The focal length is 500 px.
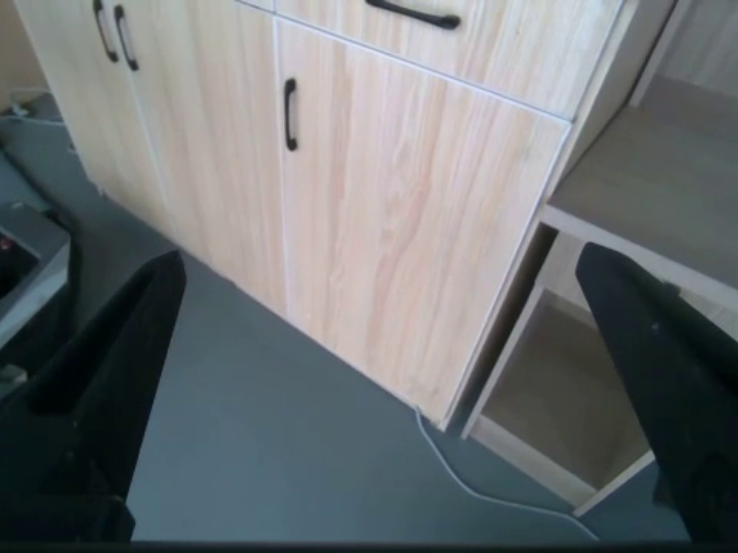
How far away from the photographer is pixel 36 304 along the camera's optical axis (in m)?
1.012

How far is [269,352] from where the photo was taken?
3.962ft

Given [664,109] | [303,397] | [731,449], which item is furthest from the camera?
[303,397]

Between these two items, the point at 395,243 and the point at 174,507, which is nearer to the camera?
the point at 395,243

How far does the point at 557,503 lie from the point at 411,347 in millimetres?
445

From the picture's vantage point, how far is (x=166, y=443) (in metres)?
1.052

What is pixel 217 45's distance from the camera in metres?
0.795

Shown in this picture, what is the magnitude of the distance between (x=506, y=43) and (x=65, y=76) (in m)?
1.070

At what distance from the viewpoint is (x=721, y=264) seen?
0.589m

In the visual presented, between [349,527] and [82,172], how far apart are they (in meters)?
1.341

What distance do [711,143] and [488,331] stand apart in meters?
0.403

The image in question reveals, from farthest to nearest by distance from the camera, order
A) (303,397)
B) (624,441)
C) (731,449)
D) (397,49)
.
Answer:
(303,397), (624,441), (397,49), (731,449)

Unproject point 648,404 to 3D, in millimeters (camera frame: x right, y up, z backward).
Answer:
(56, -26, -105)

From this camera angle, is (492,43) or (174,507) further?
(174,507)

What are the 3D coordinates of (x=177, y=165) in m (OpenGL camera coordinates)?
(-0.417, 0.241, -1.084)

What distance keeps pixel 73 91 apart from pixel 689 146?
4.131 ft

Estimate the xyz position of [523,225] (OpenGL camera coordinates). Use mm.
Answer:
(198, 65, -668)

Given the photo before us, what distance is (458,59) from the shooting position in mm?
587

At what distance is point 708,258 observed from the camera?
1.947 feet

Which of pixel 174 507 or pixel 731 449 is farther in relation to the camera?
pixel 174 507

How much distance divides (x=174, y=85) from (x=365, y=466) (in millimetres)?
844

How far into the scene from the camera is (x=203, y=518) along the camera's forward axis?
3.175 ft

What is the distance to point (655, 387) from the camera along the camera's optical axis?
0.102 m
